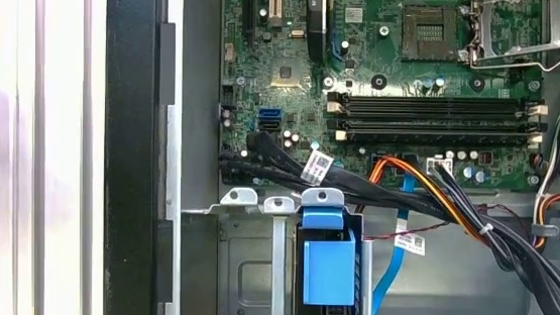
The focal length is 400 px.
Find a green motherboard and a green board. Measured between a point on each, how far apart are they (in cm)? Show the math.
Green motherboard: at (397, 37), depth ~ 30.4 cm
Green board: at (365, 8), depth ~ 30.5 cm
Difference across the image ~ 3.3 cm
Depth difference = 30.5 - 30.4 = 0.1 cm
Straight-line distance = sqrt(difference across the image**2 + depth difference**2) = sqrt(3.3**2 + 0.1**2) = 3.3 cm
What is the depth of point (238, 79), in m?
0.303
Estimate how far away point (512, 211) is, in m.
0.309
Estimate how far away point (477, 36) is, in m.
0.299
